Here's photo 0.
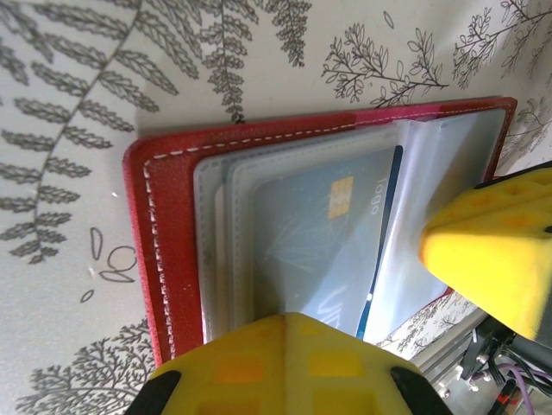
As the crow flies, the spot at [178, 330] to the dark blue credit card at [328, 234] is 5 cm.
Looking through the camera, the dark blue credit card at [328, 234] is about 10 cm away.
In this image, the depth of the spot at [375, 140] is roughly 9 cm.
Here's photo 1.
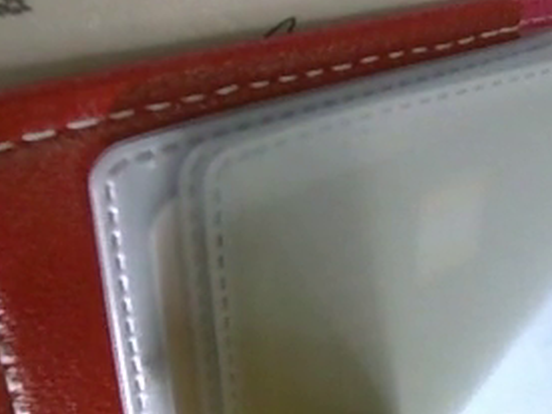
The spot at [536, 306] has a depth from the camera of 10 cm.
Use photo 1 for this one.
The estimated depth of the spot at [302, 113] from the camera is 7 cm.
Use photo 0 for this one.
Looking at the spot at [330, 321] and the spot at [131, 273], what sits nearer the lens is the spot at [131, 273].
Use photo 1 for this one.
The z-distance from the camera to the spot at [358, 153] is 7 cm.
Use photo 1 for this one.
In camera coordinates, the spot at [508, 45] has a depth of 8 cm.
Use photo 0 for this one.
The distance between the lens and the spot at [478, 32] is 11 cm.
